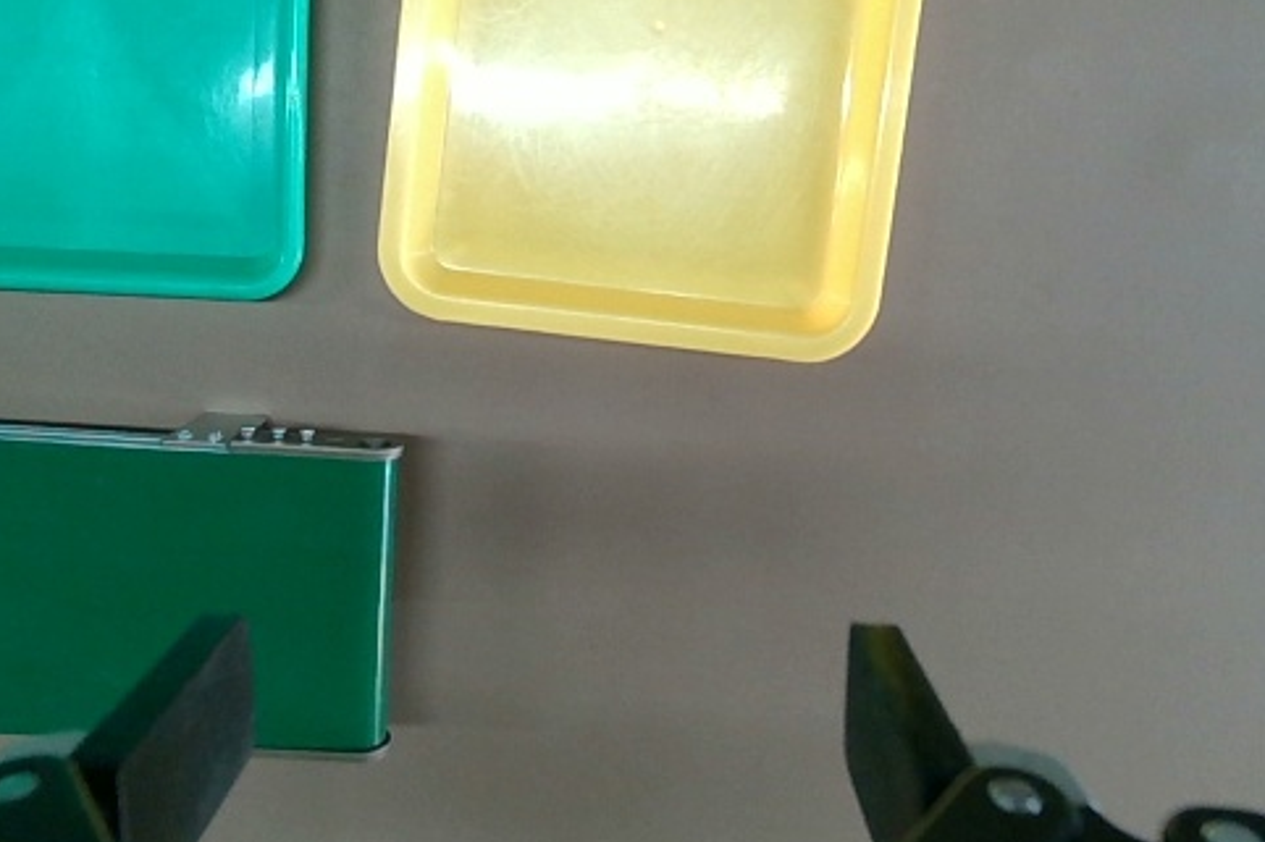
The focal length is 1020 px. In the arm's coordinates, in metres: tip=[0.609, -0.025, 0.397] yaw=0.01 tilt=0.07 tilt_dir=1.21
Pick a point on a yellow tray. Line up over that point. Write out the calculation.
Yellow tray: at (657, 9)
Spot straight below the gripper: (582, 347)
Offset right in the picture ~ 0.043 m
Offset up in the picture ~ 0.183 m
Picture right, in the arm's axes = (cos(yaw), sin(yaw)) = (cos(0.01), sin(0.01)) = (1.000, 0.010)
Picture up, in the arm's axes = (-sin(yaw), cos(yaw)) = (-0.010, 1.000)
Move = offset right * picture right + offset up * picture up = 0.043 * (1.000, 0.010) + 0.183 * (-0.010, 1.000) = (0.041, 0.183) m
New position = tip + move = (0.609, -0.025) + (0.041, 0.183) = (0.650, 0.158) m
Distance to move = sqrt(0.041**2 + 0.183**2) = 0.188 m
Lined up already (within 0.02 m)? 0.188 >= 0.02, so no
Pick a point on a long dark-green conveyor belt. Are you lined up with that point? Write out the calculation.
Long dark-green conveyor belt: at (69, 573)
Spot straight below the gripper: (582, 347)
Offset right in the picture ~ -0.252 m
Offset up in the picture ~ -0.100 m
Picture right, in the arm's axes = (cos(yaw), sin(yaw)) = (cos(0.01), sin(0.01)) = (1.000, 0.010)
Picture up, in the arm's axes = (-sin(yaw), cos(yaw)) = (-0.010, 1.000)
Move = offset right * picture right + offset up * picture up = -0.252 * (1.000, 0.010) + (-0.100) * (-0.010, 1.000) = (-0.251, -0.103) m
New position = tip + move = (0.609, -0.025) + (-0.251, -0.103) = (0.358, -0.128) m
Distance to move = sqrt((-0.251)**2 + (-0.103)**2) = 0.271 m
Lined up (within 0.02 m)? 0.271 >= 0.02, so no
